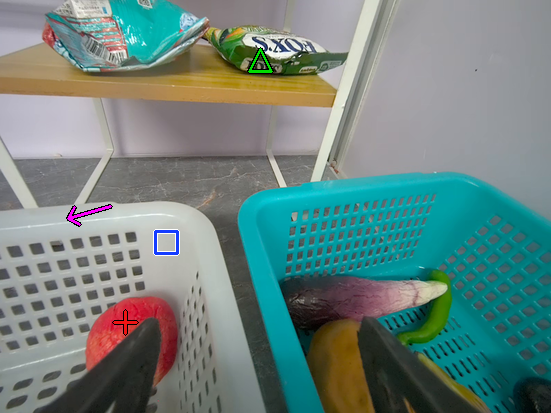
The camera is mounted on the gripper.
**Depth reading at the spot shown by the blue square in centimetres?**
15.3

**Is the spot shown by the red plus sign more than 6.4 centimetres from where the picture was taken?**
yes

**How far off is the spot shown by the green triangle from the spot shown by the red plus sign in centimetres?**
22.4

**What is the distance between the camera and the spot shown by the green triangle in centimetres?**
20.9

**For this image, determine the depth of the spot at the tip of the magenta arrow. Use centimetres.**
13.7

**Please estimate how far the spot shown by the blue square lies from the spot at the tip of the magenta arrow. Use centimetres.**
6.1

